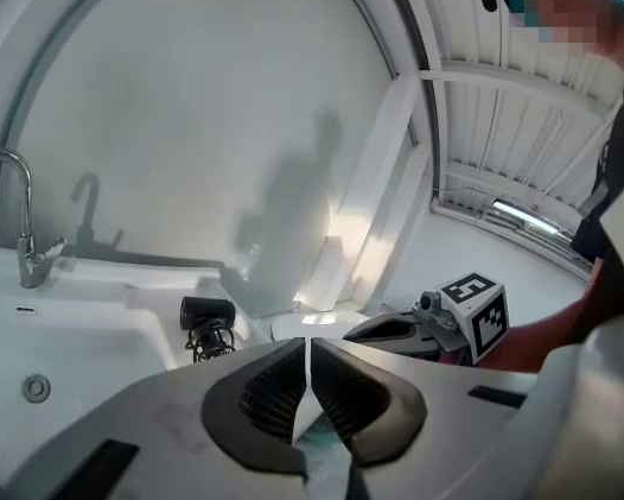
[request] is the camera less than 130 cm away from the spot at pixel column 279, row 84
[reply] yes
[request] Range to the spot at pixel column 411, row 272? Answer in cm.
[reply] Around 370.0 cm.
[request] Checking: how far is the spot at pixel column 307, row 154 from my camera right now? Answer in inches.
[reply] The depth is 31.9 in.
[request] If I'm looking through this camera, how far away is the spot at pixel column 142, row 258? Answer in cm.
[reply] I'd say 43.3 cm.
